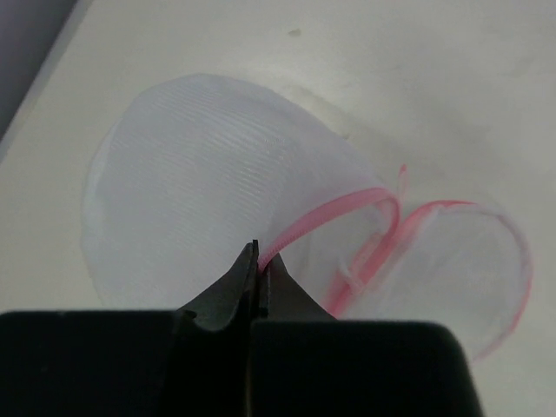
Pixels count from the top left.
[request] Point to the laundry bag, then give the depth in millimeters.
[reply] 200,174, 247 millimetres
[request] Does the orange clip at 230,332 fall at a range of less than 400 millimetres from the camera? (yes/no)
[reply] This photo doesn't show any orange clip.
